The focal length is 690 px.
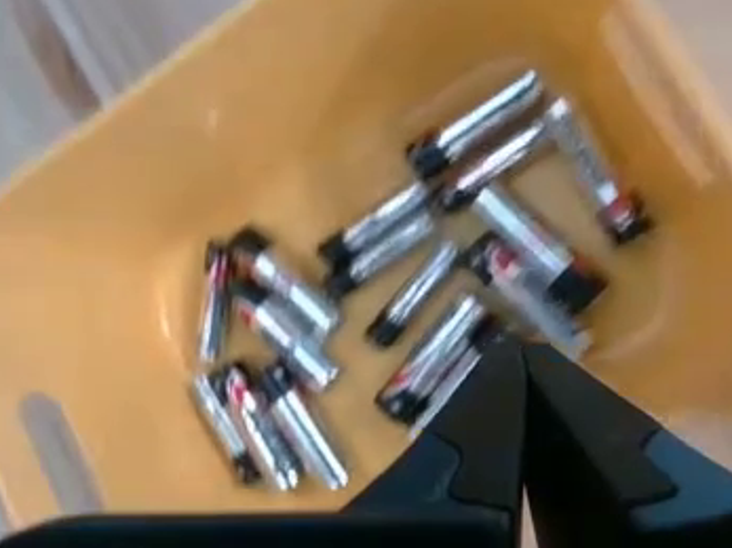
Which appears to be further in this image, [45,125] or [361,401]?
[45,125]

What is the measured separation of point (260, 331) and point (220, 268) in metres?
0.028

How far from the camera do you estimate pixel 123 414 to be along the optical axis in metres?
0.256

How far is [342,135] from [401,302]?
0.064m

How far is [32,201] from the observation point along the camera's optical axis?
227mm

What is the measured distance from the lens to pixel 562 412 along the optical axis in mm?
77

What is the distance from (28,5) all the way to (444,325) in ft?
0.727

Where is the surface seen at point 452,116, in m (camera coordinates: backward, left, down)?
(-0.234, -0.030, -0.054)

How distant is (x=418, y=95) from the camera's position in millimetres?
237

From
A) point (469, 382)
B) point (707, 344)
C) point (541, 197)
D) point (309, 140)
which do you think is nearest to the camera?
point (469, 382)

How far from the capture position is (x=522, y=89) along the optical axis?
0.732ft

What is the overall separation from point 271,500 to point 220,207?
11.0 centimetres

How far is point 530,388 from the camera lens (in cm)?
8.6

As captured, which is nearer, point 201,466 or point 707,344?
point 707,344

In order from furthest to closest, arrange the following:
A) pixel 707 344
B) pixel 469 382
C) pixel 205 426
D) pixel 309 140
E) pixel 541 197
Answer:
pixel 205 426
pixel 309 140
pixel 541 197
pixel 707 344
pixel 469 382

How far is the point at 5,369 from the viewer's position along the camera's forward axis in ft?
0.763

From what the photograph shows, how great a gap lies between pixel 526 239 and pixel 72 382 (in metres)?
0.160

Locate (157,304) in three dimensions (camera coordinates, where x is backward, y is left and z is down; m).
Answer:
(-0.277, 0.079, 0.011)

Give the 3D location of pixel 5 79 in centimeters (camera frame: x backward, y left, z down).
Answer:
(-30.5, 14.9, -8.2)

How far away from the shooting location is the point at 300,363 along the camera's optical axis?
9.95 inches

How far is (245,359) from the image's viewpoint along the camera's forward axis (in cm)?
26.6

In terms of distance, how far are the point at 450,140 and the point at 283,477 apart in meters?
0.136

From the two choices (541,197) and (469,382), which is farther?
(541,197)
